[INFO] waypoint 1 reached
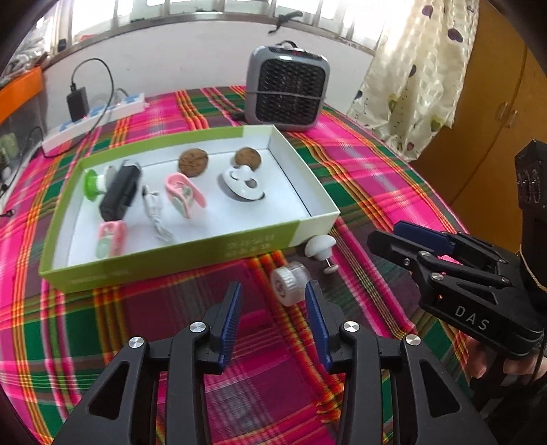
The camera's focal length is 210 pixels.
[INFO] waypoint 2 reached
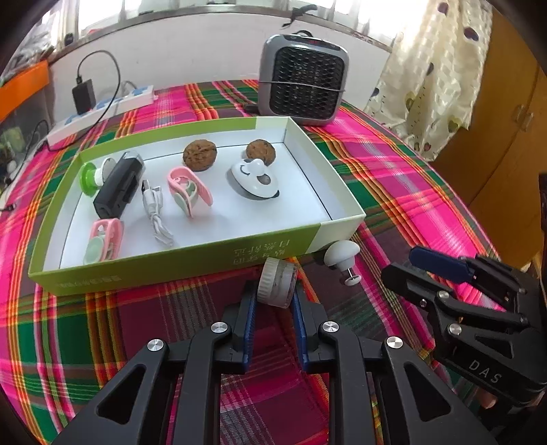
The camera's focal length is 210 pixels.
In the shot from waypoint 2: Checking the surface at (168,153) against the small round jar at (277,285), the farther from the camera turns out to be the surface at (168,153).
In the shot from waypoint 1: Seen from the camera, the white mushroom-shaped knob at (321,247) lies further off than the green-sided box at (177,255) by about 29 mm.
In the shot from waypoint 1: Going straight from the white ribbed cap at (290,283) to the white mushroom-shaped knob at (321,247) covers 43 mm.
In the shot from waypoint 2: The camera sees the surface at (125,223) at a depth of 139 mm.
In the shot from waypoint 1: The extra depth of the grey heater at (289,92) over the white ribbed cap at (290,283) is 118 mm.
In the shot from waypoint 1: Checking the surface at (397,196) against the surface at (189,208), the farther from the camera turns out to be the surface at (397,196).
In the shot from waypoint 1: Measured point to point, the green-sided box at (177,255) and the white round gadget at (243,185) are 85 mm apart.
